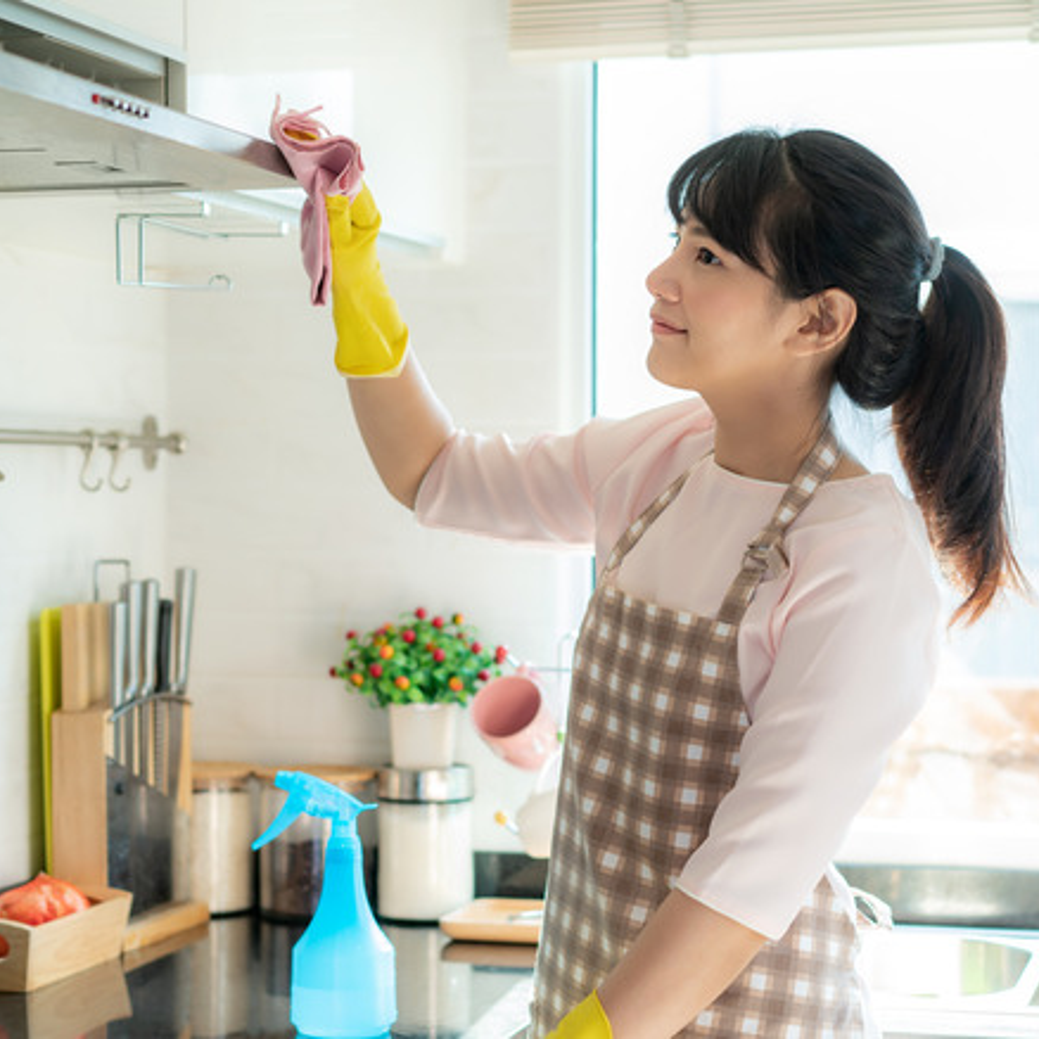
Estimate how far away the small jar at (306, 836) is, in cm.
244.1
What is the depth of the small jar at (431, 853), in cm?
243.0
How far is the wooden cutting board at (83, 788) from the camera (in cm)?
226.0
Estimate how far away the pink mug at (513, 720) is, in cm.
233.0
